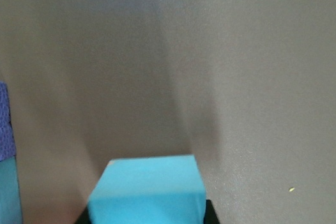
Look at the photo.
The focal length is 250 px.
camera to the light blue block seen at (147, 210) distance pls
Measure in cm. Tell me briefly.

The distance between the lens and the light blue block seen at (147, 210) is 13.5 centimeters.

